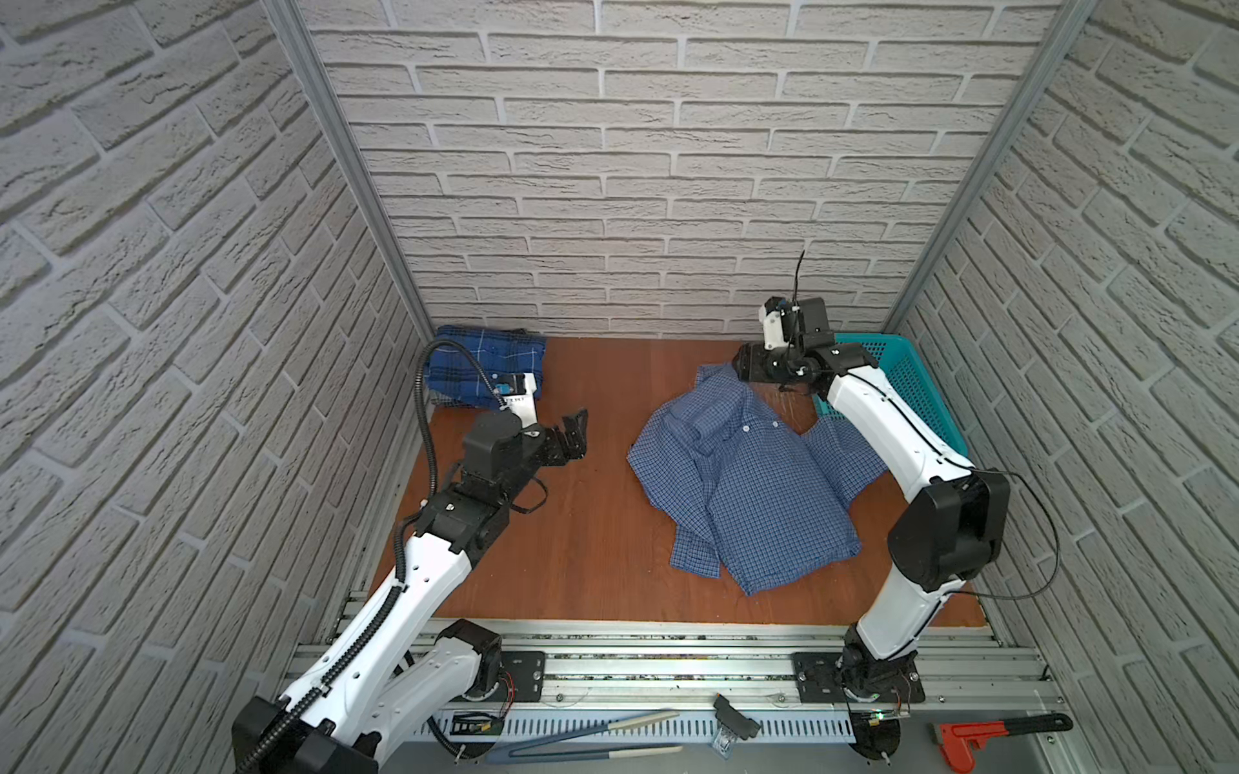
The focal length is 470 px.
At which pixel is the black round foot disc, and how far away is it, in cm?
(876, 741), 71.4 cm
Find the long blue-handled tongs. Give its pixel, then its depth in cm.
(508, 755), 67.7 cm
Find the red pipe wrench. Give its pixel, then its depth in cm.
(956, 740), 69.3 cm
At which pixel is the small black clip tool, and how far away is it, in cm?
(732, 724), 70.7 cm
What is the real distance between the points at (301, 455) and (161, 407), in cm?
25.3
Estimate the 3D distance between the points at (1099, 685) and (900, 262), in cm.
85.0
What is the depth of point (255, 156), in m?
0.674
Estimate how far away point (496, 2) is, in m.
0.721
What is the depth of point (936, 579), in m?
0.495
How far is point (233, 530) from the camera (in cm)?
64.2
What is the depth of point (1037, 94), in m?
0.796
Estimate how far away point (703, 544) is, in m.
0.879
